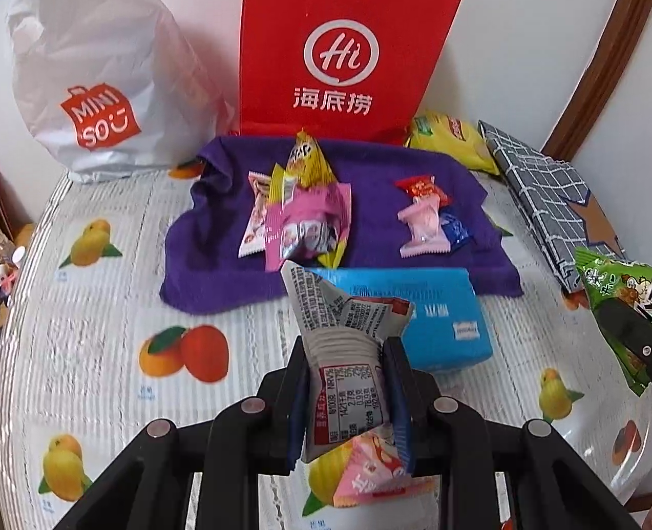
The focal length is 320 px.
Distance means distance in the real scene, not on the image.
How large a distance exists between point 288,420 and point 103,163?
401 mm

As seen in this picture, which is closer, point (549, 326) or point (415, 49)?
point (415, 49)

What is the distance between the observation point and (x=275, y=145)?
0.375m

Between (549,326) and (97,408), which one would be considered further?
(549,326)

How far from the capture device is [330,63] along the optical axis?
30.3cm

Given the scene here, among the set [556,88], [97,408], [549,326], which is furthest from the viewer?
[556,88]

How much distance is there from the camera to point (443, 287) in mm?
247

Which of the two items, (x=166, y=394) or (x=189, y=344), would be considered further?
(x=189, y=344)

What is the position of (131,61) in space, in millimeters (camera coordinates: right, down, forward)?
(-196, -199, 217)

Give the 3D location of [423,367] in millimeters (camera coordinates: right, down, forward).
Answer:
(71, 76, 216)

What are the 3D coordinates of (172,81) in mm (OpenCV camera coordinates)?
(-170, -197, 270)

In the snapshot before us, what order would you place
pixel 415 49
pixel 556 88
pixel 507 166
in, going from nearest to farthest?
pixel 415 49, pixel 507 166, pixel 556 88

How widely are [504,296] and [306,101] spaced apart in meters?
0.334

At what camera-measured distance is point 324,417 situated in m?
0.087

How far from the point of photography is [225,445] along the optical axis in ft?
0.198

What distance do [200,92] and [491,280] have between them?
0.402 metres

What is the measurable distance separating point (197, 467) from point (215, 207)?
0.286 m

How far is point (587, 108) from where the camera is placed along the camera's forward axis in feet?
1.467

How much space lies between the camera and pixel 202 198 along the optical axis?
0.279 m

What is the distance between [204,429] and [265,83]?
0.356 meters

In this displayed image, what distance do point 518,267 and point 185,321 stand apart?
0.391m

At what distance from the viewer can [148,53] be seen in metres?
0.224

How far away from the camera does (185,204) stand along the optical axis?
13.16 inches
